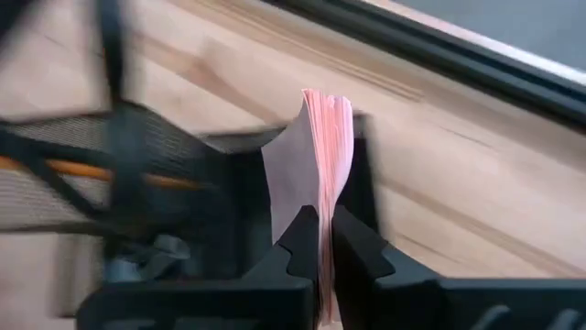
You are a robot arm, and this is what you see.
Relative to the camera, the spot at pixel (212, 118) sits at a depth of 239 mm.
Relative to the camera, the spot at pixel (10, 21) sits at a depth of 290 mm.
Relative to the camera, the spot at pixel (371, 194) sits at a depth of 206 mm.
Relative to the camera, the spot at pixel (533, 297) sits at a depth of 36 mm.
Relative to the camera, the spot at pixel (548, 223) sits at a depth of 189 mm.
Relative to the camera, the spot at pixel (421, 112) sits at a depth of 215 mm.
